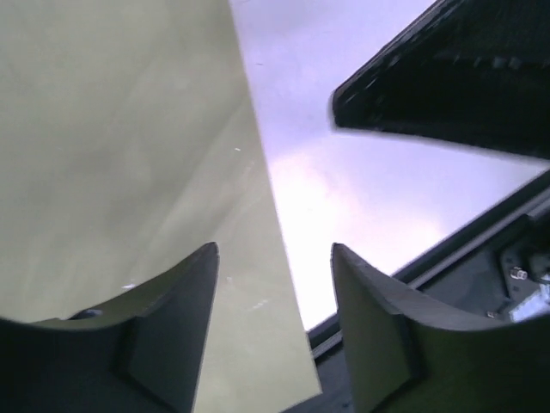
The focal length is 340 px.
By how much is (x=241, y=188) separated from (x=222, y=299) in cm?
9.3

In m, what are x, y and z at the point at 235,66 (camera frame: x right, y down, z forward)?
(-0.031, -0.105, 0.243)

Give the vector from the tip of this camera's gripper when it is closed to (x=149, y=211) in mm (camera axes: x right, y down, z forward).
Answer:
(-91, -18, 94)

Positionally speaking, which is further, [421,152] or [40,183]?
[421,152]

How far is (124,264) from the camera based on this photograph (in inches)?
9.63

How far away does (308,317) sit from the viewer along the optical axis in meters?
0.307

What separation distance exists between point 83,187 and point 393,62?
210 millimetres

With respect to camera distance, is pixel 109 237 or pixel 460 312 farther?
pixel 109 237

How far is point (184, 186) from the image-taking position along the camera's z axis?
24.8 centimetres

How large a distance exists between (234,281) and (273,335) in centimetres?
6.5

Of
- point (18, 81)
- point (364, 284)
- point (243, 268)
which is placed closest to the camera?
point (364, 284)

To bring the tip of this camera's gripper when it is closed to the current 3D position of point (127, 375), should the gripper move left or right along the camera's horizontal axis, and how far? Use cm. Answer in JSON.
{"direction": "left", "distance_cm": 2.7}

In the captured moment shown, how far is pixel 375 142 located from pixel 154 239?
200 millimetres

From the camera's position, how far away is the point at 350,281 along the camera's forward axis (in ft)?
0.375

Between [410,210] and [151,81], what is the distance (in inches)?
9.80

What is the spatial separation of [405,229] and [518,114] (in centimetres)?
24.2

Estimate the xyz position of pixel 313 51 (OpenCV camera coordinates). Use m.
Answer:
(0.028, -0.125, 0.260)

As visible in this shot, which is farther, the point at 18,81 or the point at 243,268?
the point at 243,268

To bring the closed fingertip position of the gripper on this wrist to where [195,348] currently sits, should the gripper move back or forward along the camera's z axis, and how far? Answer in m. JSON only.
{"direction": "back", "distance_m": 0.038}

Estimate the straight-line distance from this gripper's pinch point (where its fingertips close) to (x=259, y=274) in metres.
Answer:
0.138

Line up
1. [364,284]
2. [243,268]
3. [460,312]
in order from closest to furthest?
[460,312] < [364,284] < [243,268]

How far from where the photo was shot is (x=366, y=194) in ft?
0.992

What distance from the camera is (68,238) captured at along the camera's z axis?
0.229 m

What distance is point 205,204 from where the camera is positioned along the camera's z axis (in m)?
0.256

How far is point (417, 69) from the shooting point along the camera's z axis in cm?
9.8

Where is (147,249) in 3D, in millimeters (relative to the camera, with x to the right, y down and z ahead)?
(-96, 27, 248)

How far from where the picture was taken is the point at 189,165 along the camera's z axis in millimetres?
246
